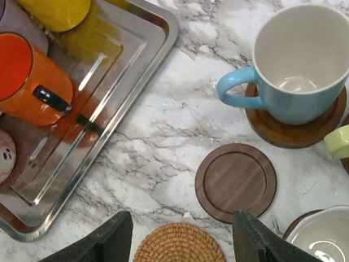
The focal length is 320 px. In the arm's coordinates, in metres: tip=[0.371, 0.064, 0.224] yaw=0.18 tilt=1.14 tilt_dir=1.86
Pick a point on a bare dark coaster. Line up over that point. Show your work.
Bare dark coaster: pixel (236, 182)
Where the gripper would land: (229, 239)
Gap right in the image ≈ 0.010 m
Gap up in the image ≈ 0.061 m
Image right, in the arm's axes = (cos(yaw), sin(yaw)) = (cos(0.18), sin(0.18)) = (0.984, 0.179)
Image up, in the arm's axes = (-sin(yaw), cos(yaw)) = (-0.179, 0.984)
Move = gap right × image right + gap up × image up = 0.010 × (0.984, 0.179) + 0.061 × (-0.179, 0.984) = (-0.001, 0.062) m
New position = tip + move = (0.371, 0.064) + (-0.001, 0.062) = (0.370, 0.126) m
Length of the move = √((-0.001)² + 0.062²) = 0.062 m
Lined up before moving (within 0.02 m)? 0.062 ≥ 0.02, so no
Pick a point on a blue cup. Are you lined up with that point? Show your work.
Blue cup: pixel (301, 62)
Where the gripper would land: (229, 239)
Gap right in the image ≈ 0.085 m
Gap up in the image ≈ 0.173 m
Image right, in the arm's axes = (cos(yaw), sin(yaw)) = (cos(0.18), sin(0.18)) = (0.984, 0.179)
Image up, in the arm's axes = (-sin(yaw), cos(yaw)) = (-0.179, 0.984)
Move = gap right × image right + gap up × image up = 0.085 × (0.984, 0.179) + 0.173 × (-0.179, 0.984) = (0.053, 0.185) m
New position = tip + move = (0.371, 0.064) + (0.053, 0.185) = (0.424, 0.249) m
Length of the move = √(0.053² + 0.185²) = 0.192 m
Lined up (within 0.02 m)? 0.192 ≥ 0.02, so no
